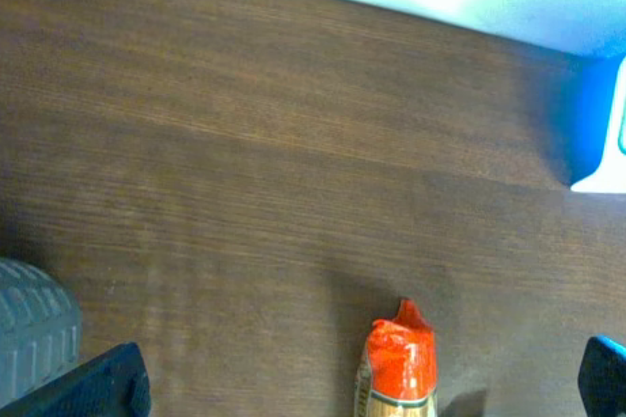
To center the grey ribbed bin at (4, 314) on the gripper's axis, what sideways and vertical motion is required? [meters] It's 0.191 m left and 0.079 m down in the gripper's frame.
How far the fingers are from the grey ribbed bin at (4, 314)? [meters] 0.235 m away.
